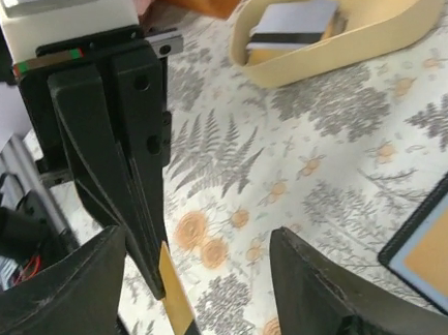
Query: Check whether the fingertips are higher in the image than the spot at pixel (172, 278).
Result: yes
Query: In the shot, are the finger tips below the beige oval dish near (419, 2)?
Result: yes
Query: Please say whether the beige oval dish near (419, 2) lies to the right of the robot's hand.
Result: yes
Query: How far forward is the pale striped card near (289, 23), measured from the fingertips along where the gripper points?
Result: approximately 12.0 in
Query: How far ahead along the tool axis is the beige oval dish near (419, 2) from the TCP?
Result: approximately 9.1 in
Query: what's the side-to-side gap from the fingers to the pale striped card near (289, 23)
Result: right by 3.4 in
